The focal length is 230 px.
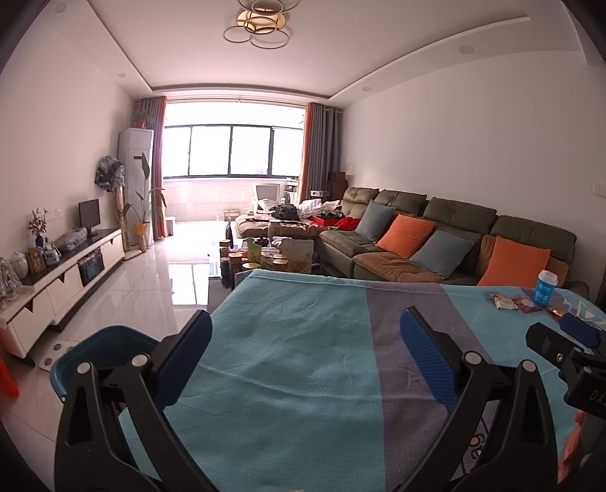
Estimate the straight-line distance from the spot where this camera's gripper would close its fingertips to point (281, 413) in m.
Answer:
0.115

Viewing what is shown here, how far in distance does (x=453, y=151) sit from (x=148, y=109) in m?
4.014

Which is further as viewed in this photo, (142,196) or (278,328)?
(142,196)

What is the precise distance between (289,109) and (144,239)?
3.103 metres

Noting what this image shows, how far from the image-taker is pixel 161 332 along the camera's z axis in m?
1.206

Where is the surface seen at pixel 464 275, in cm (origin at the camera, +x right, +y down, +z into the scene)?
(105.7, 21.4, 128.3)

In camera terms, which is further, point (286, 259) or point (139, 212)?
point (139, 212)

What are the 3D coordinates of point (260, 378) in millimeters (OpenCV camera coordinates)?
(-44, 132, 198)

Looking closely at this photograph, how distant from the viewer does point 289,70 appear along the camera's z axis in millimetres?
2309

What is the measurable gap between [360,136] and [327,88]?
88.4 centimetres

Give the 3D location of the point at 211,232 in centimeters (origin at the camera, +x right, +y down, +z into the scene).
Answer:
(-156.9, -18.6, 369.3)

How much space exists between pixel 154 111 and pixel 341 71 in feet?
9.010

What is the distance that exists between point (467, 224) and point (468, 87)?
4.198 ft

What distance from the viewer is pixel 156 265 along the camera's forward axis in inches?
87.56

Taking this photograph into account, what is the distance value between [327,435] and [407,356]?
0.141m

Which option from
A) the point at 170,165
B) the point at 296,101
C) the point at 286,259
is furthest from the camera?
the point at 170,165

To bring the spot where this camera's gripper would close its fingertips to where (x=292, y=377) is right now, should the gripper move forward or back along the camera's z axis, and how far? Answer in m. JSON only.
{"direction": "forward", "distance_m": 0.074}

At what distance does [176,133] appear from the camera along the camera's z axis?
143.85 inches

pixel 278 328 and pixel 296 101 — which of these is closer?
pixel 278 328

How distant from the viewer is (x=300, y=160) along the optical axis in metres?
3.606

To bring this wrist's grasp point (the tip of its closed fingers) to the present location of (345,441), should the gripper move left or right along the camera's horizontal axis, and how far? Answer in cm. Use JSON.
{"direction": "right", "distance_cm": 3.2}

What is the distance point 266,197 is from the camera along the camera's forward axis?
12.276 ft

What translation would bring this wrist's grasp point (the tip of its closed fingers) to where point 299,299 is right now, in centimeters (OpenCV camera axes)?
(-0.9, 5.2, 22.4)

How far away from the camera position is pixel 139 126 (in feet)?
7.749

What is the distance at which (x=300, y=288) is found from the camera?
385mm

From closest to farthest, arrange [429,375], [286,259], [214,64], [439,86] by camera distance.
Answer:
[429,375]
[286,259]
[439,86]
[214,64]

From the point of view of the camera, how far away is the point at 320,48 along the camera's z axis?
5.690 ft
